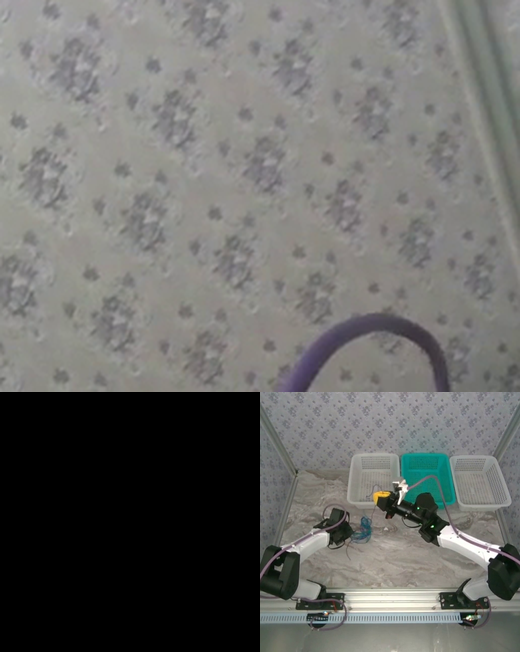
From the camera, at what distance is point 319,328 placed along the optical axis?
71.3cm

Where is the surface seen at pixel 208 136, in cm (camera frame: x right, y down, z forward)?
(-4.3, -4.8, 66.5)

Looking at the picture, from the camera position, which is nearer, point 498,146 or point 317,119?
point 317,119

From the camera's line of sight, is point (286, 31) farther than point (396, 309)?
No

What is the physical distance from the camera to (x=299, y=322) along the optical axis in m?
0.706

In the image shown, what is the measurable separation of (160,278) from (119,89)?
0.154m

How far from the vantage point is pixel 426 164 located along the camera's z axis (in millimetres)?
750

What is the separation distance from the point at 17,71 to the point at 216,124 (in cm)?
16.2

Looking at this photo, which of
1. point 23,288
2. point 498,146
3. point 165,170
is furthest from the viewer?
point 498,146

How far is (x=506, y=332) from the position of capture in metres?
0.801

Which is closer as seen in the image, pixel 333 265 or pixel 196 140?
pixel 196 140

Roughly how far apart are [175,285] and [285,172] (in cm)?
13.7

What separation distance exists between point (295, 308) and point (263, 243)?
0.068 metres

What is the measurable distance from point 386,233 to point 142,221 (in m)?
0.233

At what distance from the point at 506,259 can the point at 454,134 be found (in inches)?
5.59

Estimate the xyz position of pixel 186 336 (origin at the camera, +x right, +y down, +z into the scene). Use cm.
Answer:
(-6.3, 12.0, 66.4)

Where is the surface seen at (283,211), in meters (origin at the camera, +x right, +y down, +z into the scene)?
(0.020, 0.014, 0.694)

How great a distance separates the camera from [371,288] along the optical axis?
0.734 m

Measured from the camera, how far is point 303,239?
70.3cm

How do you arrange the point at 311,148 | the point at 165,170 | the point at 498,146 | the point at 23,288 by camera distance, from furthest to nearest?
the point at 498,146 > the point at 311,148 > the point at 165,170 > the point at 23,288

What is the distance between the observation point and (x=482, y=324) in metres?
0.787

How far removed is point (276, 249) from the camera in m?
0.694

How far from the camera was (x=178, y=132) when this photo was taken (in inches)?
25.79
